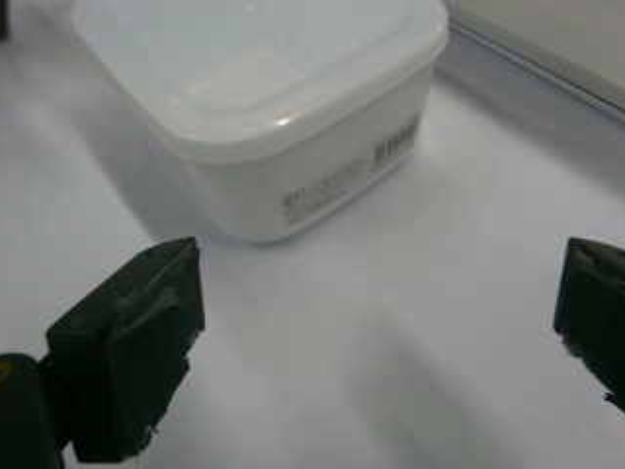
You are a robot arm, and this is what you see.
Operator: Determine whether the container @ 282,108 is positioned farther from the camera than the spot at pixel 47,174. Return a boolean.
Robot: False
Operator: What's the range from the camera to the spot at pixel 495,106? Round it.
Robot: Approx. 21 centimetres.
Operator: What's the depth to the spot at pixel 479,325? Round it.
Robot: Approx. 15 centimetres.
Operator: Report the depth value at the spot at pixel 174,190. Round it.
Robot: Approx. 20 centimetres.
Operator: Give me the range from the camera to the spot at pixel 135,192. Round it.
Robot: Approx. 20 centimetres.
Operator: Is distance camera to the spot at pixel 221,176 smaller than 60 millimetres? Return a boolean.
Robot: False
